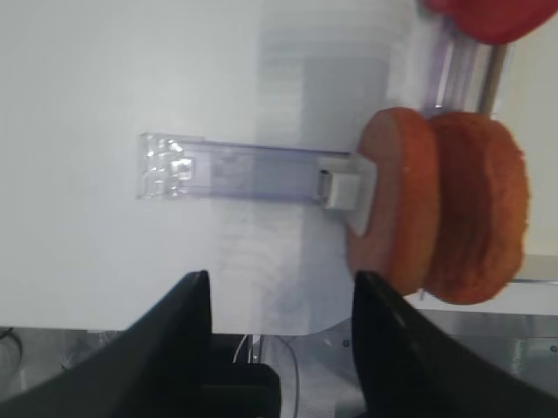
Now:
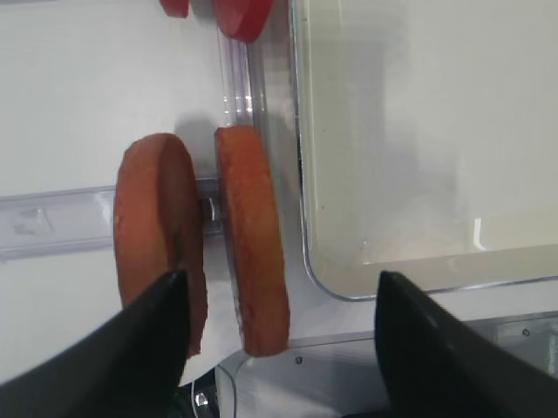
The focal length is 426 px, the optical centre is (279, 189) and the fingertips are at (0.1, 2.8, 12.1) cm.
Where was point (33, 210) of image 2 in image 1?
[234, 157]
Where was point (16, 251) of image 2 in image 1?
[210, 190]
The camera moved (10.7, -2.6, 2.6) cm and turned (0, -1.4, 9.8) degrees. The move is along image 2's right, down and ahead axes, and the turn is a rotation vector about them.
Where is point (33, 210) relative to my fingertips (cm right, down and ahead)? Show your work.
Same point in image 1: (234, 157)
Lens distortion: small
Without the rotation = (234, 157) rotated by (0, 1.4, -9.8) degrees = (240, 164)
Disparity in x = 240 - 33 = 207 px
Pixels from centre = 240 - 279 = -39 px
Depth = (focal length * move right - pixels from centre * move ahead) / disparity = (426 * 10.7 - (-39) * 2.6) / 207 = (4558.2 - (-101.4)) / 207 = 4659.6 / 207 = 22.5 cm
Right of the camera = (x - centre x) * depth / focal length = (33 - 279) * 22.5 / 426 = -13.0 cm
Down from the camera = (y - centre y) * depth / focal length = (210 - 189) * 22.5 / 426 = 1.1 cm
Offset = (right, down, depth) - fingertips = (-13.0, 1.1, 22.5) - (0.1, 2.8, 12.1) = (-13.1, -1.7, 10.4) cm
If I closed now, would that point be between the fingertips? no
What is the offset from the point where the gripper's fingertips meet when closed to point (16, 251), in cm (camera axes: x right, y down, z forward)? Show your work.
Same point in image 1: (210, 190)
Lens distortion: small
Without the rotation = (210, 190) rotated by (0, 1.4, -9.8) degrees = (222, 201)
Disparity in x = 222 - 16 = 206 px
Pixels from centre = 222 - 279 = -57 px
Depth = (focal length * move right - pixels from centre * move ahead) / disparity = (426 * 10.7 - (-57) * 2.6) / 206 = (4558.2 - (-148.2)) / 206 = 4706.4 / 206 = 22.8 cm
Right of the camera = (x - centre x) * depth / focal length = (16 - 279) * 22.8 / 426 = -14.1 cm
Down from the camera = (y - centre y) * depth / focal length = (251 - 189) * 22.8 / 426 = 3.3 cm
Offset = (right, down, depth) - fingertips = (-14.1, 3.3, 22.8) - (0.1, 2.8, 12.1) = (-14.2, 0.5, 10.7) cm
If I closed now, would that point be between the fingertips? no
